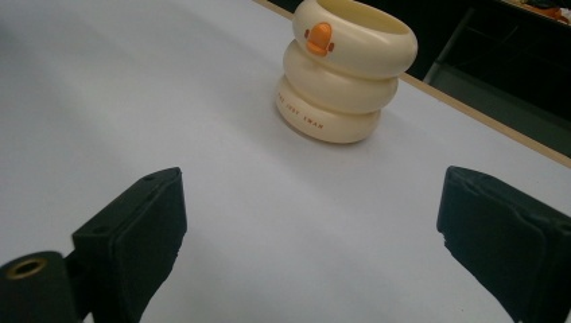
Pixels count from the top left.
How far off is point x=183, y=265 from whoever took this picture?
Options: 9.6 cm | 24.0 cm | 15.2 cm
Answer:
15.2 cm
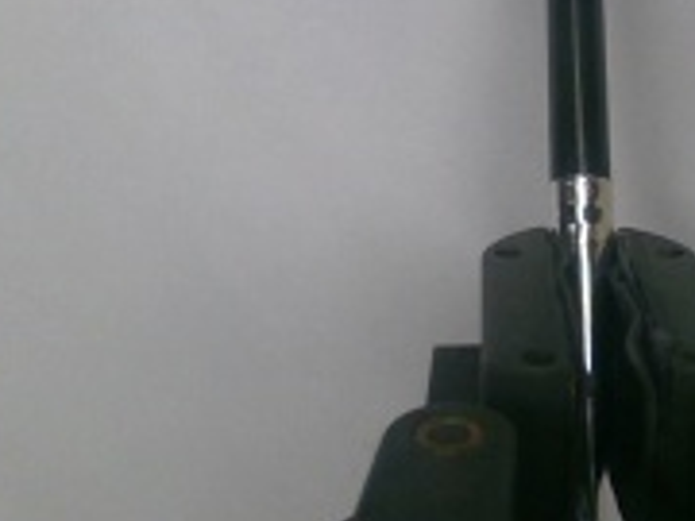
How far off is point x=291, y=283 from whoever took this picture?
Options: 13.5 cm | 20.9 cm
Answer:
13.5 cm
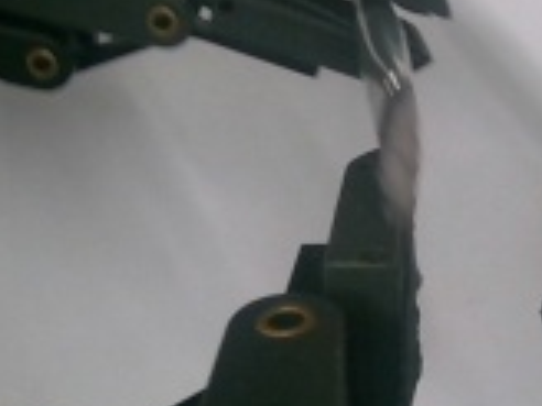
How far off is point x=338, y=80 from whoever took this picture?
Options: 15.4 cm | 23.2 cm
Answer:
23.2 cm
